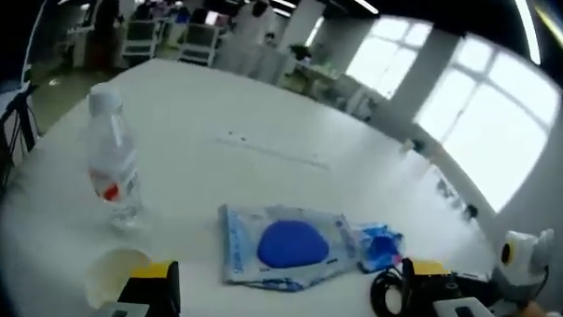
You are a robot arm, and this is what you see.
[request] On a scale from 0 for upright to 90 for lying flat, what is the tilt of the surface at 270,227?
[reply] 85°.
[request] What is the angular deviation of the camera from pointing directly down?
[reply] 58°.
